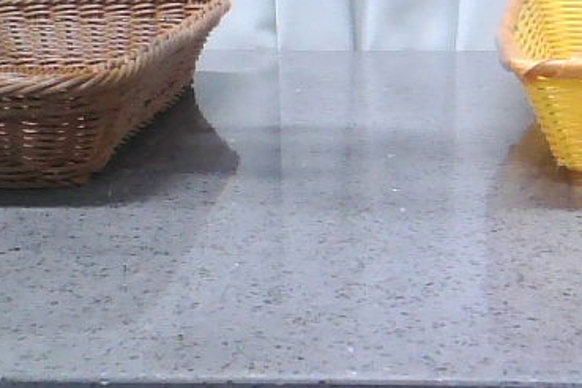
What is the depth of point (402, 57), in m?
0.839
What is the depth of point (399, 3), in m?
0.816
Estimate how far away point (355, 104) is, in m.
0.891
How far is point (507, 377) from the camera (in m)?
0.250
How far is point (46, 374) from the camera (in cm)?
25.4
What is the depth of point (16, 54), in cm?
66.6
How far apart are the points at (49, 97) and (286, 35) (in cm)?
50.6
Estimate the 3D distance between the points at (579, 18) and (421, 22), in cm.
20.4
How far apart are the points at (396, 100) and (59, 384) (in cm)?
65.7
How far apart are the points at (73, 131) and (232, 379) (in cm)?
20.2
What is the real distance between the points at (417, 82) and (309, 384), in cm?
65.7
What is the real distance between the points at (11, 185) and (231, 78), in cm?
47.1
